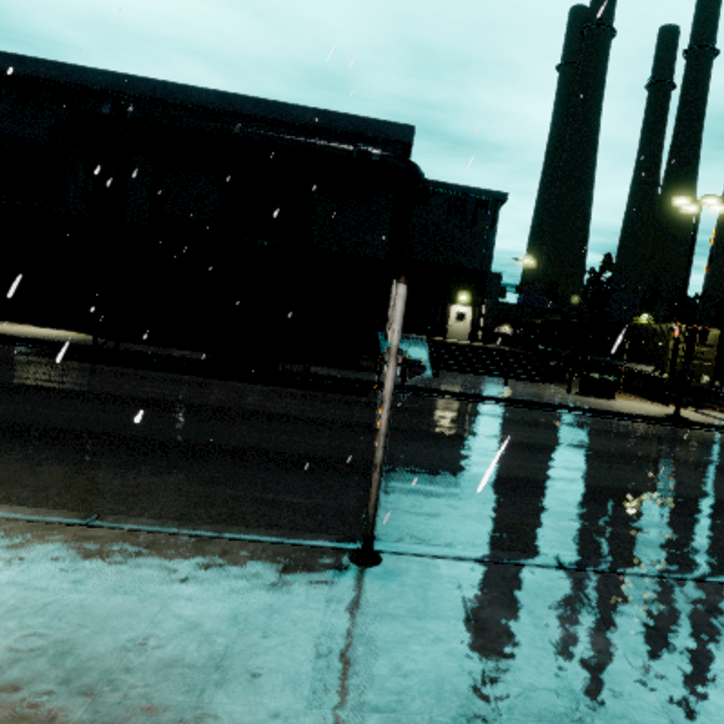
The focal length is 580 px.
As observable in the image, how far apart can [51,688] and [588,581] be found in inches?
187

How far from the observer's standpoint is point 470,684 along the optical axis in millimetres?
4052

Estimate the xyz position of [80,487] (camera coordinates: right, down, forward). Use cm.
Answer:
(-358, 165, 827)

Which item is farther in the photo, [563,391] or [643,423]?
[563,391]

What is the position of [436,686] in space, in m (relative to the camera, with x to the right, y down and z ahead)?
(0.55, 2.27, 4.02)

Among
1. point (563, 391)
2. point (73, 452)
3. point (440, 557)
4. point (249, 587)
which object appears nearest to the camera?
point (249, 587)

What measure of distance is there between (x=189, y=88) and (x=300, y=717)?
25.8 meters

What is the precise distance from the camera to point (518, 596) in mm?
5453

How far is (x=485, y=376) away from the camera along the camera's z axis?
30.9m

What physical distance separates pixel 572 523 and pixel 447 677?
516 centimetres

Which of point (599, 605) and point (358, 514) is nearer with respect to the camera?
point (599, 605)

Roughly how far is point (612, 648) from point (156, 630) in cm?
360

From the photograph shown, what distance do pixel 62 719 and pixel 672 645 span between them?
4.55 meters

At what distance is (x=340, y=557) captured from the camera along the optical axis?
6.03 meters

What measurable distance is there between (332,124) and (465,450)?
56.4 feet

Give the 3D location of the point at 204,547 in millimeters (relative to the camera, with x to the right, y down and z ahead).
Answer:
(-1492, 1834, 6044)

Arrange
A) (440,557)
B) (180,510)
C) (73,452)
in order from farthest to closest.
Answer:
(73,452) > (180,510) > (440,557)

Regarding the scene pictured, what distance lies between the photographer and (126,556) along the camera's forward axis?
18.8 feet

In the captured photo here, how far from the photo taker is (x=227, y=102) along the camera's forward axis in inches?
979

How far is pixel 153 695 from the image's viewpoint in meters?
3.81

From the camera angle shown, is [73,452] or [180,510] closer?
[180,510]

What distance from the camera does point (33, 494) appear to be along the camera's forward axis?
25.8 feet

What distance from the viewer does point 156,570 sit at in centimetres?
548
